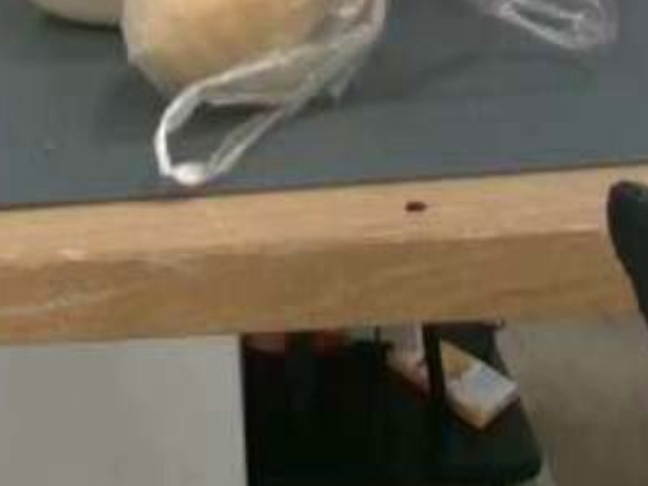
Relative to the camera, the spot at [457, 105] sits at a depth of 29 cm.
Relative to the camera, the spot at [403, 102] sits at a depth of 30 cm.
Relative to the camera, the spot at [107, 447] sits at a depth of 109 cm.
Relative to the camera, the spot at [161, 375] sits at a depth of 106 cm.
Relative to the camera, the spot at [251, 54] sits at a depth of 27 cm.
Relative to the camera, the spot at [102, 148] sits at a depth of 27 cm.
